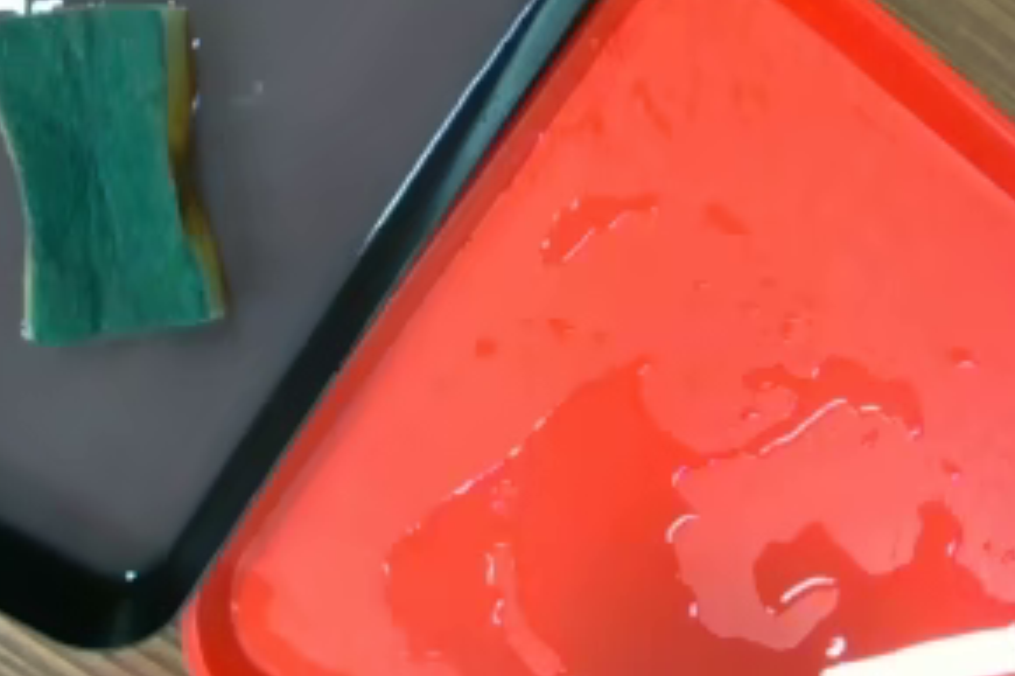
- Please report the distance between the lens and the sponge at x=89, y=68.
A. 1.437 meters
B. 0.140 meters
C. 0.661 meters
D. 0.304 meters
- D
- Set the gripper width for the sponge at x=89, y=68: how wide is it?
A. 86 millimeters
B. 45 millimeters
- B
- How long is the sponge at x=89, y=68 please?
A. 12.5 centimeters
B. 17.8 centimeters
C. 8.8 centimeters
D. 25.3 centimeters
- C
